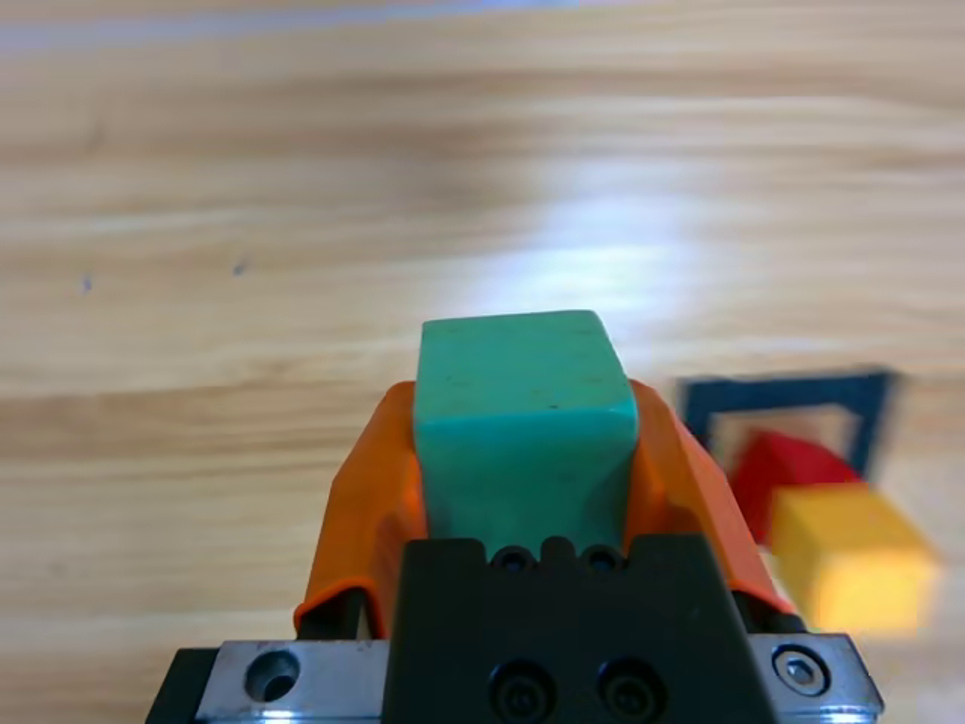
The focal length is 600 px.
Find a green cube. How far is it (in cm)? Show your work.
Position in the image: (522, 415)
Edges: (417, 441), (638, 426)
Apparent size = √((638 - 417)² + (441 - 426)²) = 222 px
Actual size ≈ 3.9 cm
Depth = focal length × actual size / apparent size = 600 × 3.9 / 222 = 10.5 cm
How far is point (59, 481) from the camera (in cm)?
29.6
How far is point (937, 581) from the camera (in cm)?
32.5
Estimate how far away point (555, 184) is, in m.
0.237
